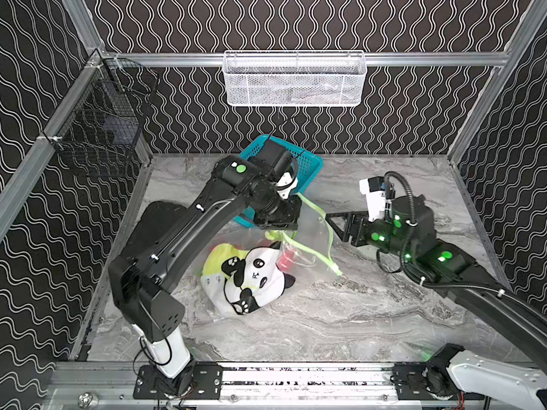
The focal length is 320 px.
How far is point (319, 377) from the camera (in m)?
0.772
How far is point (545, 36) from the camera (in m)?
0.834
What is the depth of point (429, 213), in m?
0.548
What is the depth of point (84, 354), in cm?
81.6
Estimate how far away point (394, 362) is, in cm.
79.6
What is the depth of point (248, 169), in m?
0.530
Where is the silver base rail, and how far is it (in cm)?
(257, 398), 74.8 cm
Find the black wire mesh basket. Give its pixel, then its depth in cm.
(99, 126), 96.6 cm
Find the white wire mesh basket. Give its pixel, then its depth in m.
(263, 78), 1.042 m
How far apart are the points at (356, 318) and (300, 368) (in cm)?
19.3
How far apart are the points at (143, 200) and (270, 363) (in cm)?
68.2
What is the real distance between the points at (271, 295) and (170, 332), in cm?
31.1
